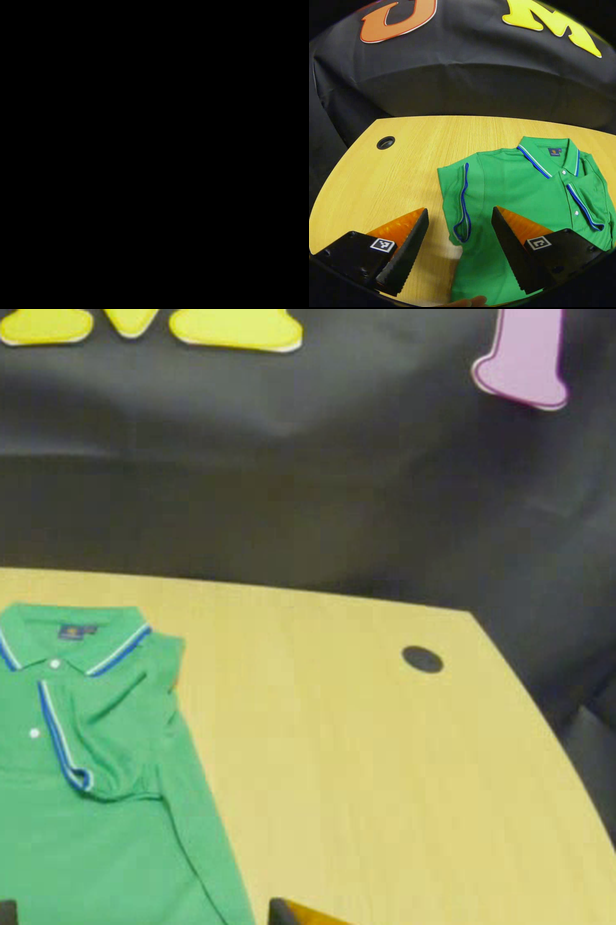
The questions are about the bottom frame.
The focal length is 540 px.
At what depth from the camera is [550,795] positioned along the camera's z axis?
468 millimetres

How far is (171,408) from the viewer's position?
0.562 m

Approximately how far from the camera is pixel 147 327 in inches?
19.78

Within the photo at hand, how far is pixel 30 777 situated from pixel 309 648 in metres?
0.359

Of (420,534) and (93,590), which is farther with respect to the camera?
(420,534)

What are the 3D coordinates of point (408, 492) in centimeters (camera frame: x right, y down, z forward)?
(13.9, -18.4, 66.9)

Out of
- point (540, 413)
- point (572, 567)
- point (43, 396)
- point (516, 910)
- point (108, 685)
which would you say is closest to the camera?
point (516, 910)

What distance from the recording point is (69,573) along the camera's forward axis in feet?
2.185

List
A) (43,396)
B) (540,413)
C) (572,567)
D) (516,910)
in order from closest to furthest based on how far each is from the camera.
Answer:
1. (516,910)
2. (43,396)
3. (540,413)
4. (572,567)

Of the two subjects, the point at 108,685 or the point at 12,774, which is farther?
the point at 108,685

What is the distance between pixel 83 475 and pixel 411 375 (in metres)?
0.430

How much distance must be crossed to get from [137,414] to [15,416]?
14.9 centimetres

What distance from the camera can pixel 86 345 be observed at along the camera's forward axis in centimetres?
50.0

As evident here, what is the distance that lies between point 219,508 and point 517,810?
0.516m

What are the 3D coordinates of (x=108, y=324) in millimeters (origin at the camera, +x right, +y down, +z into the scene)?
(-188, -394, 492)

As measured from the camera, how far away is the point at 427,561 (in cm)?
73.6

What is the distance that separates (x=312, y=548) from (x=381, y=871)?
47.6 cm

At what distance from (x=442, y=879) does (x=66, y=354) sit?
2.301 ft

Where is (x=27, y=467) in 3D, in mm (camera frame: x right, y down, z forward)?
(-329, -224, 564)

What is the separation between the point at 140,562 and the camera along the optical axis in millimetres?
680

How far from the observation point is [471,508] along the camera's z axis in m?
0.689

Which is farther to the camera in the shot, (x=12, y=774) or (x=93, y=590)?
(x=93, y=590)

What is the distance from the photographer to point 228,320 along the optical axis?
20.15 inches
